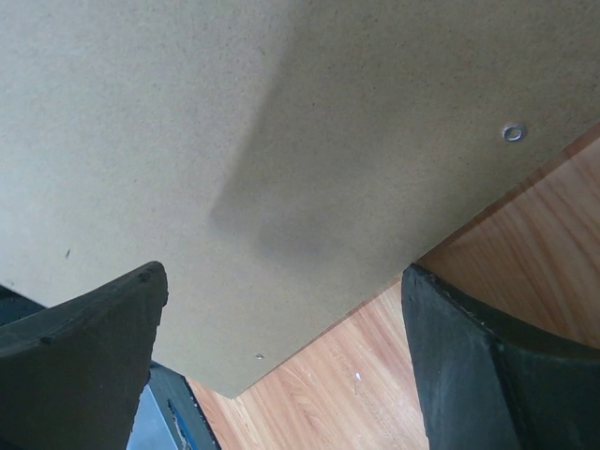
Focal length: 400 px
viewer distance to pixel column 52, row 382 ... 8.1 cm
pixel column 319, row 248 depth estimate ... 16.6 cm
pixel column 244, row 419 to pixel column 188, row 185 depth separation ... 13.7 cm
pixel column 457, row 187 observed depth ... 12.4 cm
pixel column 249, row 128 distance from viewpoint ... 14.3 cm
